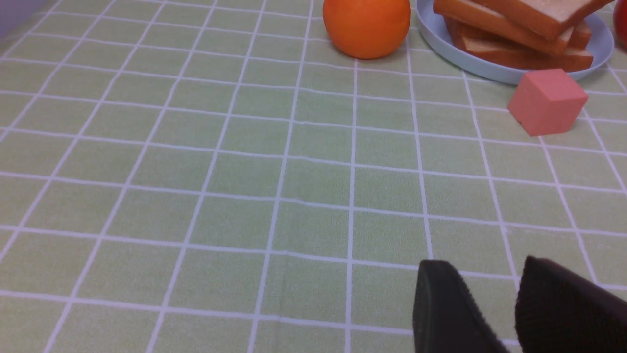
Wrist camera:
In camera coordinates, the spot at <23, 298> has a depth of 22.8 centimetres.
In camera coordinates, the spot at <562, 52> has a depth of 36.7 centimetres.
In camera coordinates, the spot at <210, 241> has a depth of 25.9 centimetres.
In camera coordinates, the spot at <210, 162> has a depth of 30.1 centimetres.
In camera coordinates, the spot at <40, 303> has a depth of 22.7 centimetres.
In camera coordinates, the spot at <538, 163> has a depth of 32.4 centimetres.
